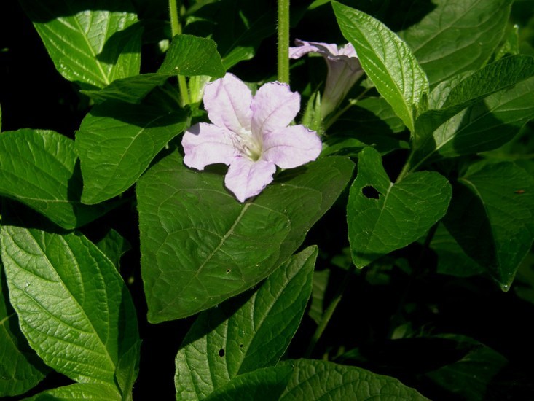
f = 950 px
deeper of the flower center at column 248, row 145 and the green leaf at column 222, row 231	the flower center
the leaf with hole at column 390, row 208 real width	30 mm
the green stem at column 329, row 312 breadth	3 mm
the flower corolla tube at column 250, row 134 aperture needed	40 mm
